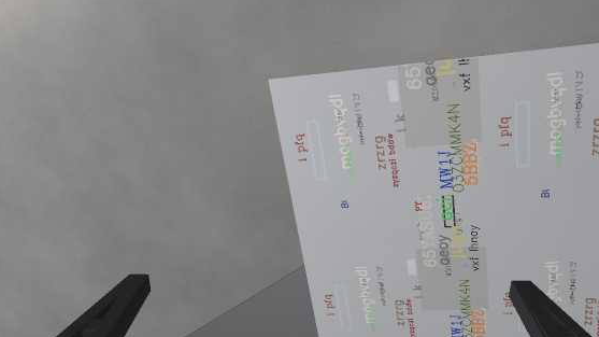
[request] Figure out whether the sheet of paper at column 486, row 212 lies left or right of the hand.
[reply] Right
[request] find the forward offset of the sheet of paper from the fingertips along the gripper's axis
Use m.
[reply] 0.077 m
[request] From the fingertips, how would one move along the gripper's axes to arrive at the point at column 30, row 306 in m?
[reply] 0.173 m to the left, 0.105 m down and 0.117 m forward
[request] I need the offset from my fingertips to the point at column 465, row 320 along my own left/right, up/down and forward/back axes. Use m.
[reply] 0.063 m to the right, 0.080 m down and 0.079 m forward
